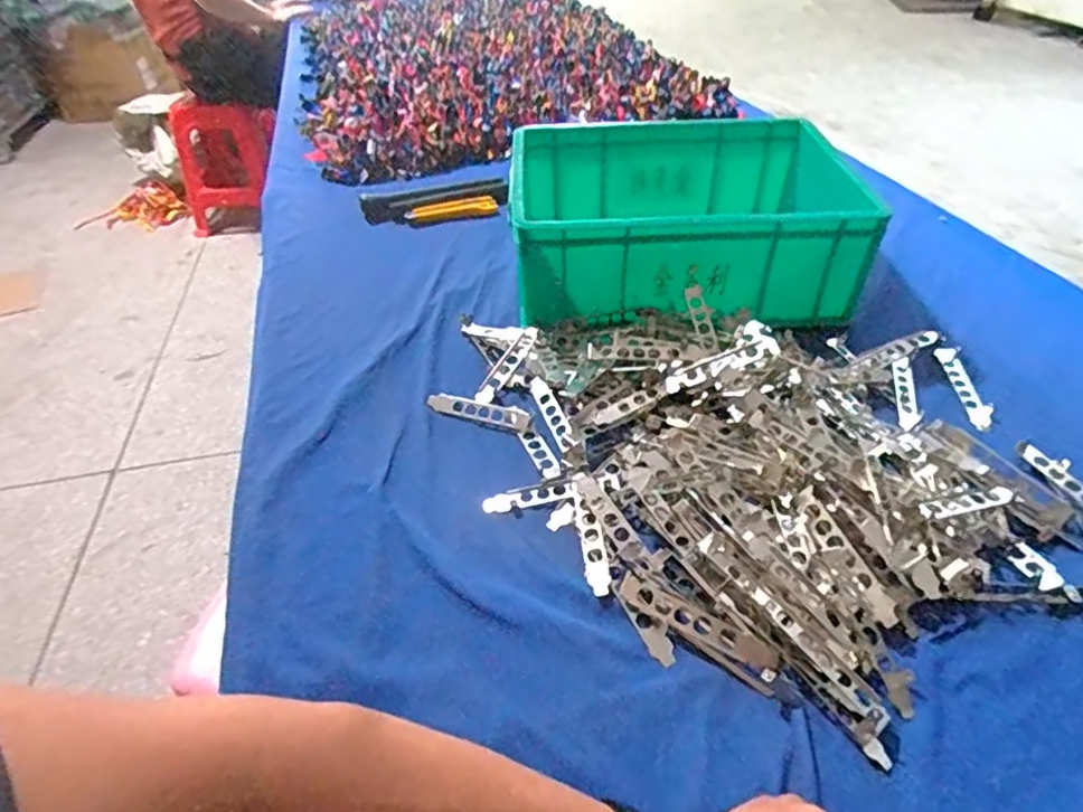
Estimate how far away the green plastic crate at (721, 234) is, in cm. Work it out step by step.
Endpoints: (510, 217), (891, 217)
Real size: about 49.2 cm
Size in pixels = 891 - 510 = 381 px
Focal length: about 660 px
Distance from the camera = focal length * real size / size in pixels = 660 * 49.2 / 381 = 85.2 cm
